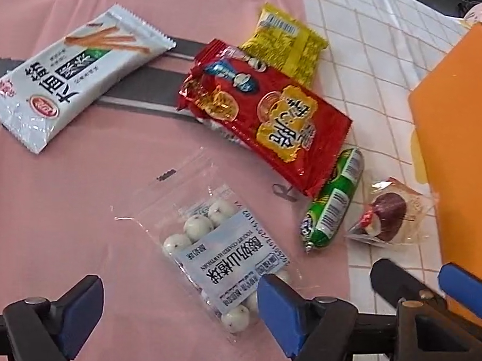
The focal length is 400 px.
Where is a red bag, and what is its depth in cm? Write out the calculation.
Pixel: (298, 131)
Edges: (194, 65), (335, 161)
Size in pixels = √((335 − 194)² + (161 − 65)²) = 171 px
Physical size ≈ 11.9 cm
Depth = focal length × physical size ÷ size in pixels = 400 × 11.9 ÷ 171 = 27.8 cm
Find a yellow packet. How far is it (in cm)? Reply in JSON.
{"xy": [286, 43], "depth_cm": 31.8}
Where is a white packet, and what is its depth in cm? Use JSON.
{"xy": [50, 88], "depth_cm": 25.1}
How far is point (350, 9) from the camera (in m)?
0.402
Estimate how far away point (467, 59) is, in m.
0.268
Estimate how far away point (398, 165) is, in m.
0.307
